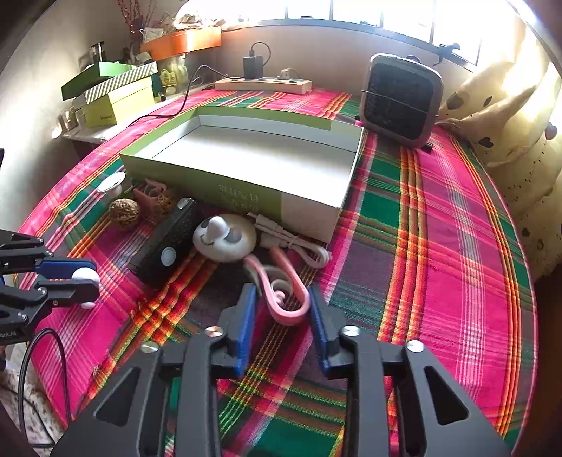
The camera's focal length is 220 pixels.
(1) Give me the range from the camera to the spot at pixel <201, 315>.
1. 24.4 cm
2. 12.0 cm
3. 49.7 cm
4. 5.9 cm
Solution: 2.
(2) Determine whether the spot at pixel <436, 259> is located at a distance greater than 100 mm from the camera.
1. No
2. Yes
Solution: 2.
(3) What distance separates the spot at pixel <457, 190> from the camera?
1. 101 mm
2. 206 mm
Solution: 2.
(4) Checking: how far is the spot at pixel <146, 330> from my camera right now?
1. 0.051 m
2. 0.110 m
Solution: 2.
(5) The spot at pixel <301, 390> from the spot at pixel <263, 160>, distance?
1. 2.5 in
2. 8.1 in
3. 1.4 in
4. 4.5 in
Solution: 2.
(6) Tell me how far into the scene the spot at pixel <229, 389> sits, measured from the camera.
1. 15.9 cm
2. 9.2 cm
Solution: 2.
